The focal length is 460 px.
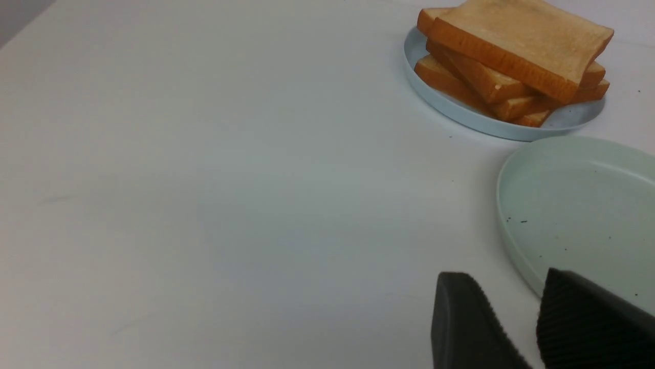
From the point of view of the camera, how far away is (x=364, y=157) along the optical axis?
0.332 m

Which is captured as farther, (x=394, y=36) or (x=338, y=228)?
(x=394, y=36)

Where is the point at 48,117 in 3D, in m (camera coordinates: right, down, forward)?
(-0.190, -0.049, 0.314)

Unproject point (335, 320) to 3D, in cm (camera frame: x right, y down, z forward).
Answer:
(0.3, 6.7, 23.8)

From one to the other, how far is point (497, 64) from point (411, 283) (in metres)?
0.188

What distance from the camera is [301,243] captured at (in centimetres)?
26.9

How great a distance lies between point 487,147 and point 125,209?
0.857ft

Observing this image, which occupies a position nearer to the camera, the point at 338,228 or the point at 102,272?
the point at 102,272

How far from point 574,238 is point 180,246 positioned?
24.3 cm

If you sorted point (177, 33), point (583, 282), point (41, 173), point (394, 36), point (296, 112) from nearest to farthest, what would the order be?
point (583, 282), point (41, 173), point (296, 112), point (177, 33), point (394, 36)

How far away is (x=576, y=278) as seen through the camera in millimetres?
111

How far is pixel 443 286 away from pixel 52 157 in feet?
0.892

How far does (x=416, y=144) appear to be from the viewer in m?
0.350

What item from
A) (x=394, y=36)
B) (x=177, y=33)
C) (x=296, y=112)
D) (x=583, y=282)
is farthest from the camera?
(x=394, y=36)

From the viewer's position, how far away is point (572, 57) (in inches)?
13.64

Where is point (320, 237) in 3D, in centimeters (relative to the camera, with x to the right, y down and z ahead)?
(-0.6, 2.8, 27.4)

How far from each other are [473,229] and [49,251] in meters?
0.244

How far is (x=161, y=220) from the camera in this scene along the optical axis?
0.876 ft

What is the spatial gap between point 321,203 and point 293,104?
0.346ft

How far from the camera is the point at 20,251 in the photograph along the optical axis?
0.240 metres

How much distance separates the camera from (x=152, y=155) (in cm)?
30.2

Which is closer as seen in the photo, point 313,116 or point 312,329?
point 312,329

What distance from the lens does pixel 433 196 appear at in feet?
1.026
